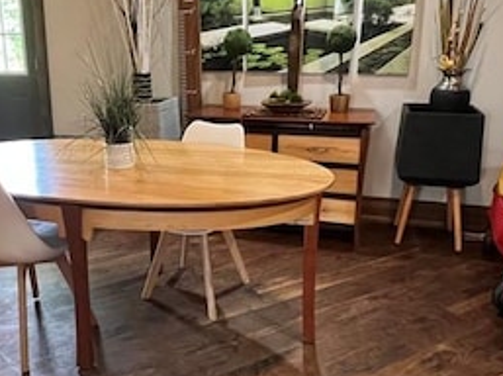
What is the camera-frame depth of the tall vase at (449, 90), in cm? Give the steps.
Edges: (450, 69), (450, 111)
Physical size across the line of sight ≈ 25.2 cm
Size in pixels = 111 − 69 = 42 px
Focal length ≈ 520 px
Distance from the camera = focal length × physical size / size in pixels = 520 × 25.2 / 42 = 312.0 cm
